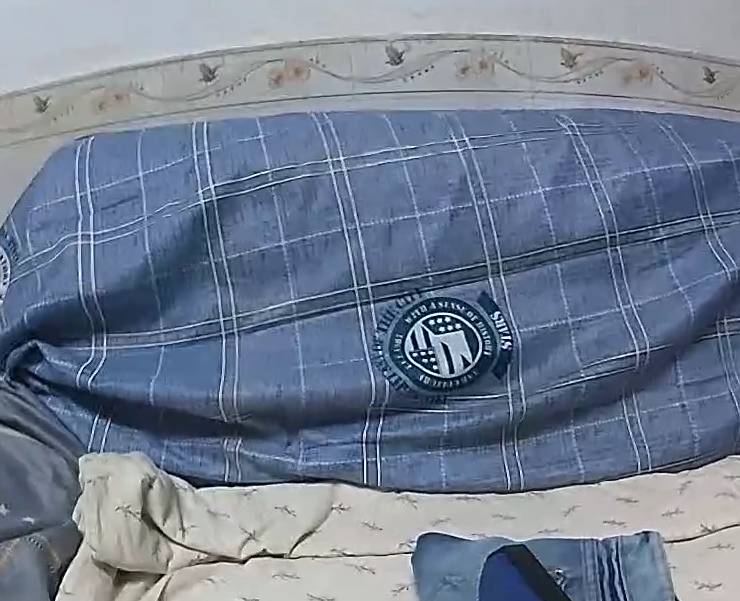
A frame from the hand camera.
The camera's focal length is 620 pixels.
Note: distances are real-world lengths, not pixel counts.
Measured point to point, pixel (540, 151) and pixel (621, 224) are 131 mm apart.
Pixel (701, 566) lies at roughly 477 mm from the camera.
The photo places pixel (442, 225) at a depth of 704 mm.
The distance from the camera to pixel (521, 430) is 652 mm.
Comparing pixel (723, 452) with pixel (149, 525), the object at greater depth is pixel (723, 452).
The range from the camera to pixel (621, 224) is 710 mm.
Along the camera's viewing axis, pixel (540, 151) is 735 mm out.
